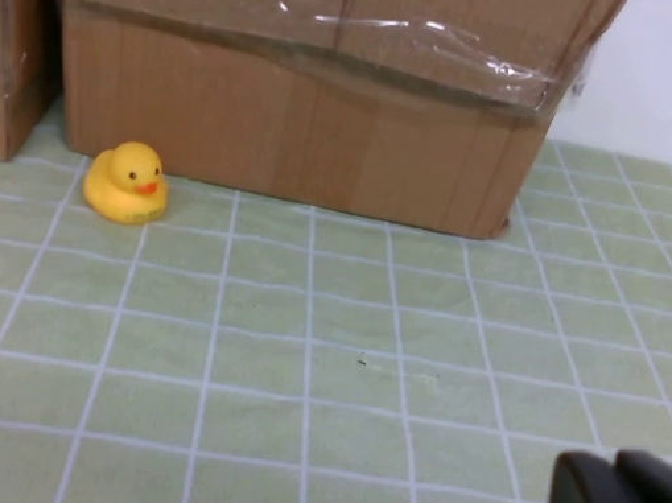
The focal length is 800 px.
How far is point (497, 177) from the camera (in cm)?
47.7
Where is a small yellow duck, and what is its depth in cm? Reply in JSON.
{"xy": [124, 182], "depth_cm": 43.5}
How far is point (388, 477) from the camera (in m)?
0.35
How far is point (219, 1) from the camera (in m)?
0.42
